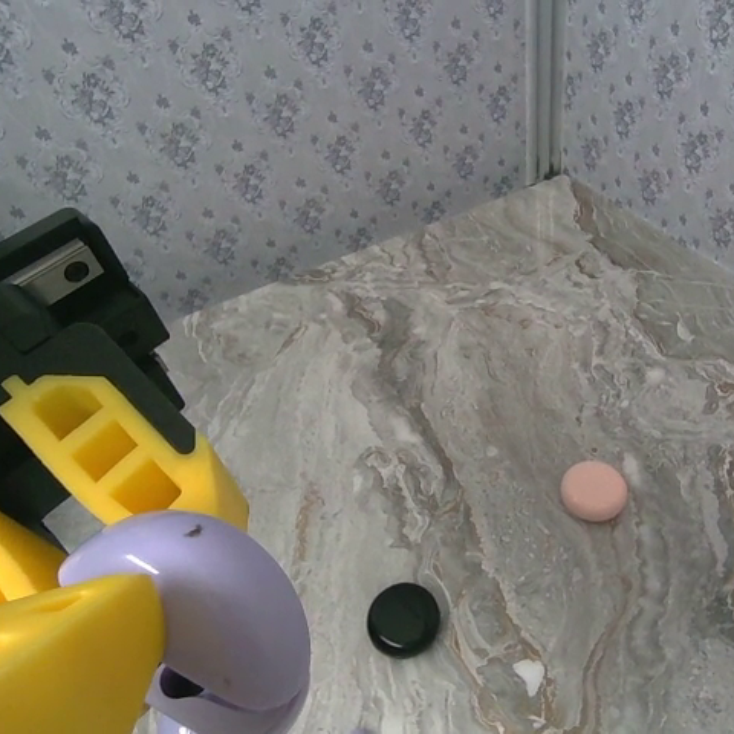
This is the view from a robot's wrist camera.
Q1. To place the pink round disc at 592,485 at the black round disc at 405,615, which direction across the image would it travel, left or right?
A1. left

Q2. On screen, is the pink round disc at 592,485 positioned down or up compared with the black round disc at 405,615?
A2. up

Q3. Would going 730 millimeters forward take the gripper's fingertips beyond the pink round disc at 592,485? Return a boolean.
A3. true

